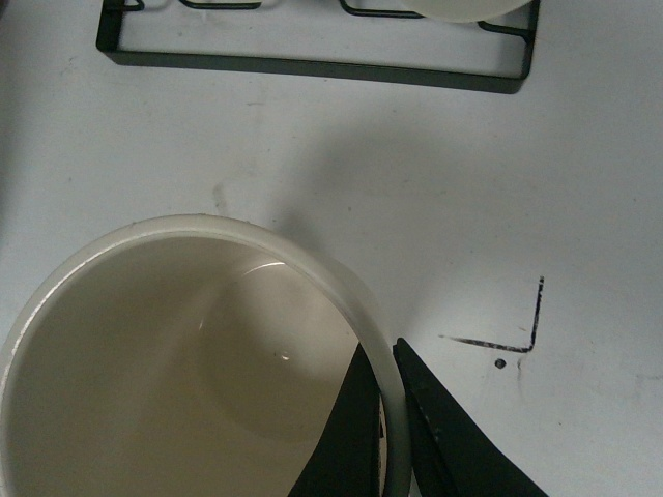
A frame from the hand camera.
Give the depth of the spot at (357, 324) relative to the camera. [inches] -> 3.2 inches
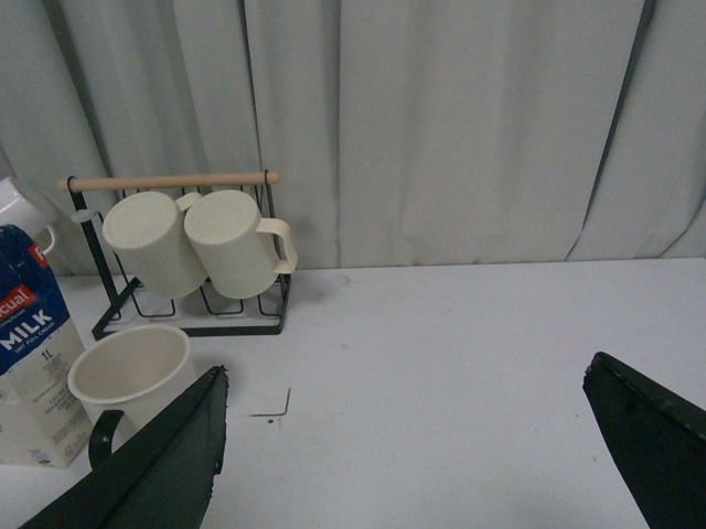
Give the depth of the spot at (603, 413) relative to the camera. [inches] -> 3.7 inches
